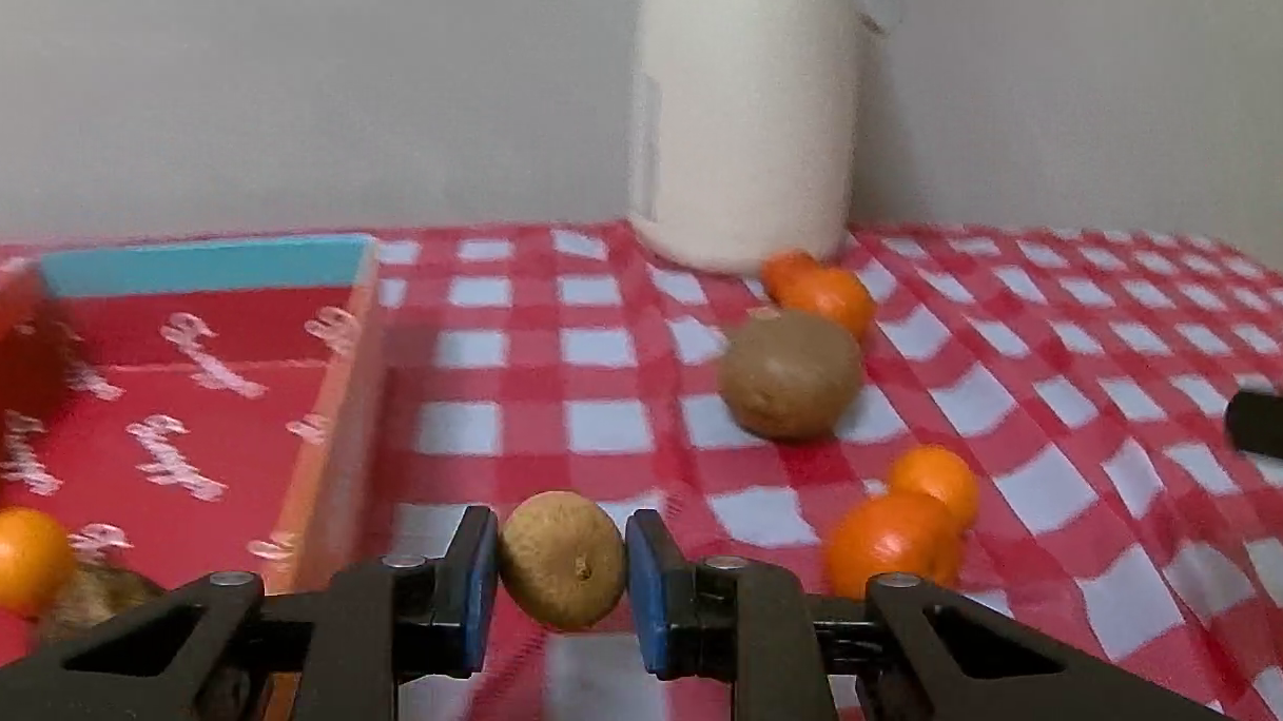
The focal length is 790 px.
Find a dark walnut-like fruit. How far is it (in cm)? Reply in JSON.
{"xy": [789, 373], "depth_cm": 27.2}
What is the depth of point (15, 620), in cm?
18.8
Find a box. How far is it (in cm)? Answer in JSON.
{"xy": [169, 397], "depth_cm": 30.6}
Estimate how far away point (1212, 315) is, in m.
0.386
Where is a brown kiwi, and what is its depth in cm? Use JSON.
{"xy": [561, 544], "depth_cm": 13.5}
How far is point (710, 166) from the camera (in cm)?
40.3
